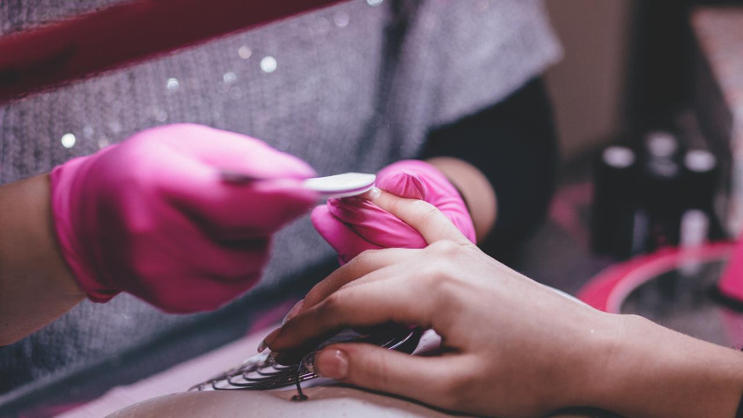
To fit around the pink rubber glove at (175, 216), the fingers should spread 9.4 cm.
